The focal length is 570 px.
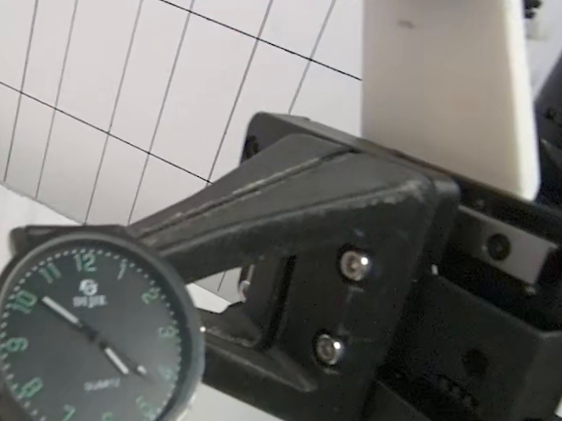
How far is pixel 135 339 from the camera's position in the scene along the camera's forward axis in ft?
0.32

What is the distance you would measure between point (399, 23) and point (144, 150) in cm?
58.1

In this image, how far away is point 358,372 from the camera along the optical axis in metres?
0.15

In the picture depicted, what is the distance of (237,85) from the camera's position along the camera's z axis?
2.197 feet

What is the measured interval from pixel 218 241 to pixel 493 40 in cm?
7.7

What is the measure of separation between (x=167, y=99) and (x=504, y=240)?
1.911 ft

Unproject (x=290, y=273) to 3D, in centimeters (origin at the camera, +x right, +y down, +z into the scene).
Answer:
(0.1, 1.5, 15.3)

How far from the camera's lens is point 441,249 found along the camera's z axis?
147 millimetres

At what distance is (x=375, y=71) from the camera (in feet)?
0.57

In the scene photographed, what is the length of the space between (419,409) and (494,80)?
0.244 feet

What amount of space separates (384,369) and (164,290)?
0.07m

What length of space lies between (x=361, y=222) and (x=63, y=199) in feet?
2.25

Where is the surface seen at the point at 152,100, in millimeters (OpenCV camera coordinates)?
(-159, -126, 687)

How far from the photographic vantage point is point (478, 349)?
147 millimetres

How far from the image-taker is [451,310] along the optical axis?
5.85 inches

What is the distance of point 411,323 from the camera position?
15.4 cm

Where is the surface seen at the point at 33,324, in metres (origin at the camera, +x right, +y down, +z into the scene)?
(-0.041, 0.018, 0.087)

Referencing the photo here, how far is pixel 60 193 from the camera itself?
739 mm
